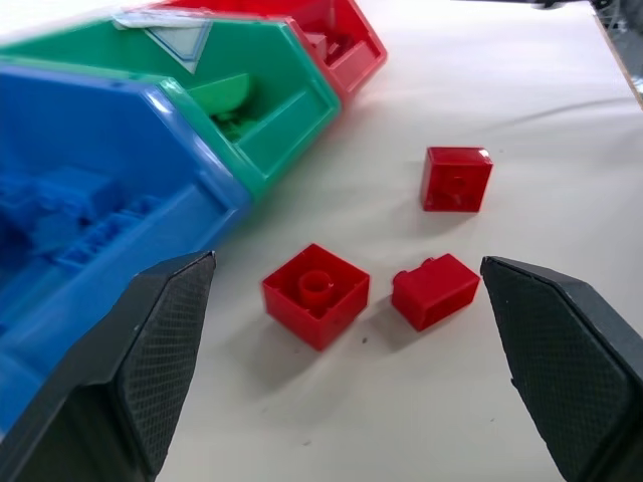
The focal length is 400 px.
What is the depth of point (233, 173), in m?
0.185
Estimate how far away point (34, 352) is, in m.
0.116
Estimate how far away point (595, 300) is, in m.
0.073
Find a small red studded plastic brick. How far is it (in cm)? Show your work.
Position in the image: (315, 295)
Edges: (285, 265), (351, 322)
Size in the image = sqrt((351 - 285)^2 + (322 - 265)^2) = 87 px
Actual size: about 3.6 cm
Depth = focal length * actual size / size in the image = 400 * 3.6 / 87 = 16.6 cm
